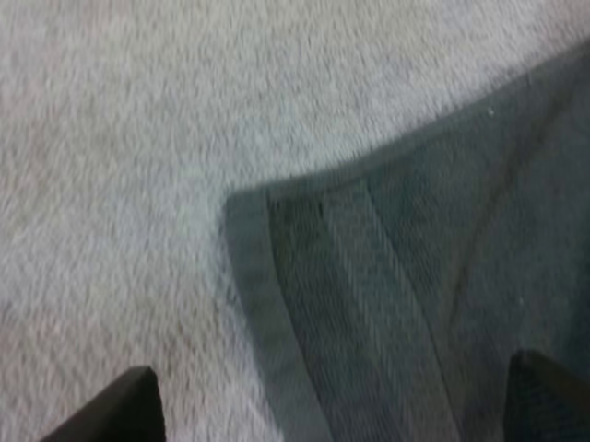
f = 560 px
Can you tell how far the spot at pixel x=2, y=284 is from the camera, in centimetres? 18.1 cm
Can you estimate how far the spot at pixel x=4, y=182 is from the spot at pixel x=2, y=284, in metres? 0.033 m
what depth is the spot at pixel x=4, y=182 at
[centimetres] 18.3 cm
